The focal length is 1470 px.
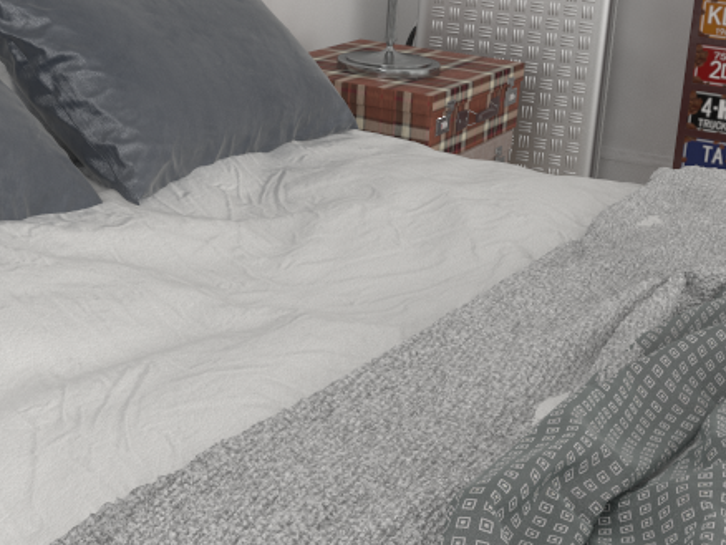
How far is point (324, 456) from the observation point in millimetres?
1507

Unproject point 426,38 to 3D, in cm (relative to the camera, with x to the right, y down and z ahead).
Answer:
(20, -72, 452)

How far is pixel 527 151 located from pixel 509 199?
6.55 feet

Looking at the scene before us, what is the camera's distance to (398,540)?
4.41ft

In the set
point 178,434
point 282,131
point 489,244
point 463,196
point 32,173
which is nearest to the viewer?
point 178,434

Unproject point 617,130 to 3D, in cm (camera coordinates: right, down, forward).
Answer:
(81, -45, 468)

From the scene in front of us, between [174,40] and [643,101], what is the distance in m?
2.31

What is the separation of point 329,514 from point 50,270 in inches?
30.1

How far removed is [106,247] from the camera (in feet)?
7.14

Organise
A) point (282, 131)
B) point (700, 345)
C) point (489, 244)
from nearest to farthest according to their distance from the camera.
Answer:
point (700, 345), point (489, 244), point (282, 131)

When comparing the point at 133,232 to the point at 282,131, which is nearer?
the point at 133,232

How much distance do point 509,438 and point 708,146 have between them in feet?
9.28

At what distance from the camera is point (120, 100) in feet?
8.16

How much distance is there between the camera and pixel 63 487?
4.95ft

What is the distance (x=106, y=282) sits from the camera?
6.70 feet

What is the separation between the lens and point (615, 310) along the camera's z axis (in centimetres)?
200

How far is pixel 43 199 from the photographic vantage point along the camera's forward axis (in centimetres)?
224

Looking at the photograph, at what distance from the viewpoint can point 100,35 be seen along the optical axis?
2533 mm

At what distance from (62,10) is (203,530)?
1.41 meters

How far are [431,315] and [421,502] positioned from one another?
2.46 ft

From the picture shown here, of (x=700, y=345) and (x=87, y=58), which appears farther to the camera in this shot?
(x=87, y=58)

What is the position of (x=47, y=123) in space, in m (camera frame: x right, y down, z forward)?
(-0.55, -0.26, 2.53)

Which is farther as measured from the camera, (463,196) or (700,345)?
(463,196)
